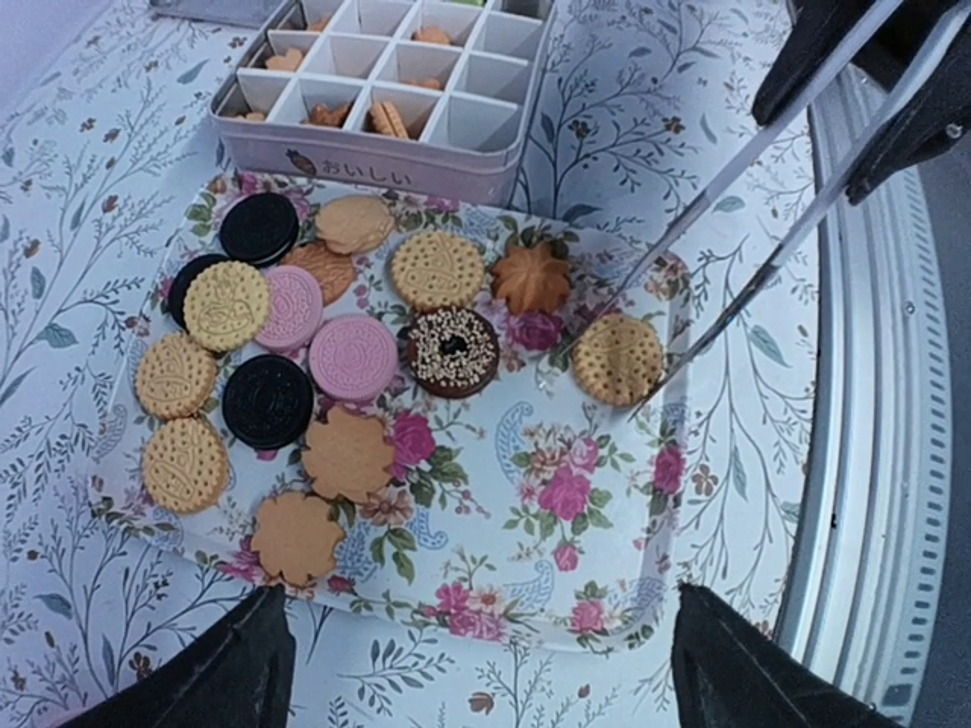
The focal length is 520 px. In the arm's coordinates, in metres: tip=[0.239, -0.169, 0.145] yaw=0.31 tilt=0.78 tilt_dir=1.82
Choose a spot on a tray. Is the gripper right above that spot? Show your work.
Tray: at (471, 125)
Spot straight below the gripper: (462, 567)
Offset right in the picture ~ 0.001 m
Offset up in the picture ~ 0.231 m
Picture right, in the arm's axes = (cos(yaw), sin(yaw)) = (cos(0.31), sin(0.31)) = (0.952, 0.305)
Picture up, in the arm's axes = (-sin(yaw), cos(yaw)) = (-0.305, 0.952)
Move = offset right * picture right + offset up * picture up = 0.001 * (0.952, 0.305) + 0.231 * (-0.305, 0.952) = (-0.070, 0.220) m
Target = tip + move = (0.239, -0.169) + (-0.070, 0.220) = (0.169, 0.051) m
Length of the move = sqrt((-0.070)**2 + 0.220**2) = 0.231 m
Lined up (within 0.02 m)? 0.231 >= 0.02, so no
